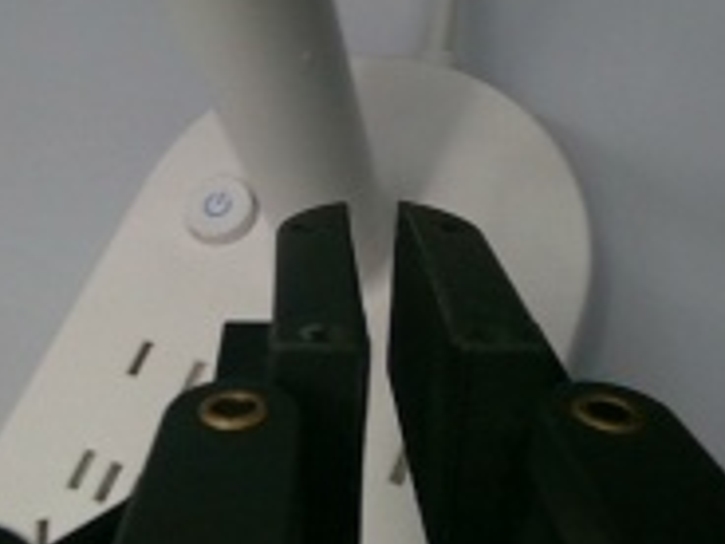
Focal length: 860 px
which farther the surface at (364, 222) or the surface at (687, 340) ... the surface at (687, 340)
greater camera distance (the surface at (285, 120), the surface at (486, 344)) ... the surface at (285, 120)
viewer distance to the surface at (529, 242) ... 17.2 centimeters
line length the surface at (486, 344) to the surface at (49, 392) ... 11.8 centimeters
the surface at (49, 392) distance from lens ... 16.8 centimeters
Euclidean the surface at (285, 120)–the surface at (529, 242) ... 6.8 centimeters
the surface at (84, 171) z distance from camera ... 22.7 centimeters
